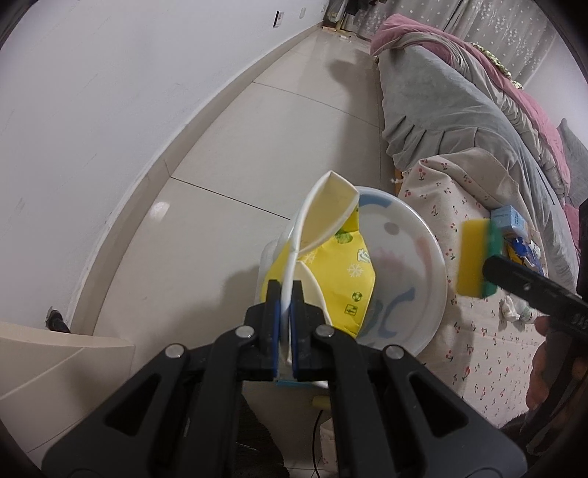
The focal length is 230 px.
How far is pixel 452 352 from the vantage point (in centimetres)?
15.9

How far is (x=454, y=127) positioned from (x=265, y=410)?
2.154 feet

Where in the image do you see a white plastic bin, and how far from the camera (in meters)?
(415, 254), 0.235 meters

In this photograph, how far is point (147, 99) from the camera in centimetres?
32.6

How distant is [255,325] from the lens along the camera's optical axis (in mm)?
83

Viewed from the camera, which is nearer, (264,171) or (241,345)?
(241,345)

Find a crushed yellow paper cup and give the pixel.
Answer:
(331, 265)

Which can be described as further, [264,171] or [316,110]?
[316,110]

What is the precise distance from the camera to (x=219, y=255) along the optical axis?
477 mm

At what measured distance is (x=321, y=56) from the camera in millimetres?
1104

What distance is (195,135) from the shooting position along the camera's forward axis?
0.572m

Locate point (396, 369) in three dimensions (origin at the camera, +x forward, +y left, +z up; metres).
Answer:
(0.055, -0.035, -0.043)

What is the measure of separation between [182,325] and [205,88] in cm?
60.2

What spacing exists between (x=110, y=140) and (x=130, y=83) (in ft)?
0.352

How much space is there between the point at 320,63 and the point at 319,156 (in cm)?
84.4

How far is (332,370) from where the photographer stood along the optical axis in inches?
2.47

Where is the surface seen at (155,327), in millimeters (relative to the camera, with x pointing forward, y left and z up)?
(382, 267, -197)

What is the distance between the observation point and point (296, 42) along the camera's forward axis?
111.1 centimetres

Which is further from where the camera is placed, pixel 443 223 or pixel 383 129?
pixel 383 129
